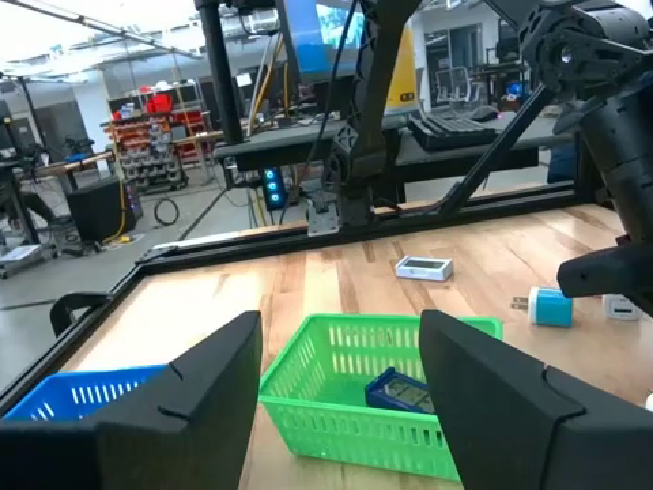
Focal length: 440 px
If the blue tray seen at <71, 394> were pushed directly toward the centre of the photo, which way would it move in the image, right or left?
right

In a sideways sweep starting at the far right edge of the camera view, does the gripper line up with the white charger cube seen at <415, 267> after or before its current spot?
before

